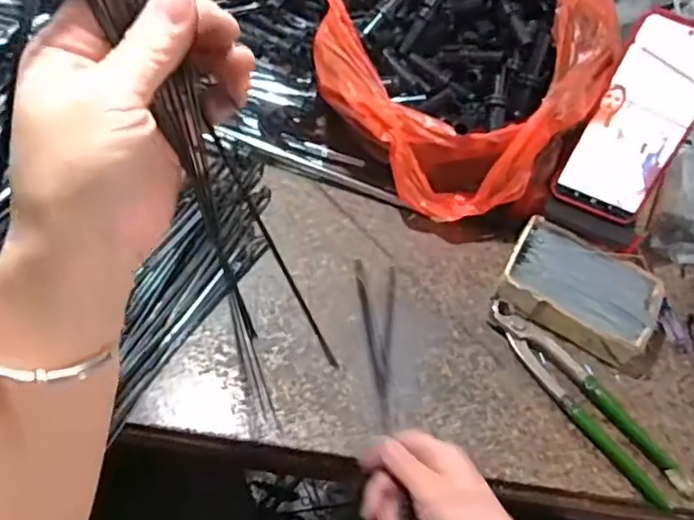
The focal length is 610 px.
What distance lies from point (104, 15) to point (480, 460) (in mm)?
404

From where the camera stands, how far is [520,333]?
1.732ft

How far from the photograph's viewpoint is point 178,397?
465 mm

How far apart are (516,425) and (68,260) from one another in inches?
15.37

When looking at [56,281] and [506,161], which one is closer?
[56,281]

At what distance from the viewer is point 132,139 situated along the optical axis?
208mm

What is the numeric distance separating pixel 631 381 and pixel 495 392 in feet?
0.41

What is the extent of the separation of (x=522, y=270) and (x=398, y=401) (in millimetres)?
160

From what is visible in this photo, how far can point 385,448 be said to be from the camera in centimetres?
43.4

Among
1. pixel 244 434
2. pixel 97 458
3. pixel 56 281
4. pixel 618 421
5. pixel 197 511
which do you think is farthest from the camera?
pixel 197 511

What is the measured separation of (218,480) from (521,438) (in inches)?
11.83

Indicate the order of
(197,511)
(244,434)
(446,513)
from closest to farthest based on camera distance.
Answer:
(446,513) < (244,434) < (197,511)

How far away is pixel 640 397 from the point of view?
53.2 centimetres

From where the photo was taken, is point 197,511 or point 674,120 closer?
point 674,120

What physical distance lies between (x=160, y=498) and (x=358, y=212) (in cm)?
32.5

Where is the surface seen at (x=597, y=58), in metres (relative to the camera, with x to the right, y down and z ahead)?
(0.209, -0.169, 0.524)

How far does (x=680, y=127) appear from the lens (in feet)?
1.68

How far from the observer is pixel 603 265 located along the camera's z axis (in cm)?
55.5

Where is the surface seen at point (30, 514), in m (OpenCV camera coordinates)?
(-0.130, 0.104, 0.240)

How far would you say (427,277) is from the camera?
0.56 m

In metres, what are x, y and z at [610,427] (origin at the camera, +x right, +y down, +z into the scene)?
(0.215, 0.139, 0.508)

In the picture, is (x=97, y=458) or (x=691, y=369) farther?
(x=691, y=369)

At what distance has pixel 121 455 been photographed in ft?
1.76
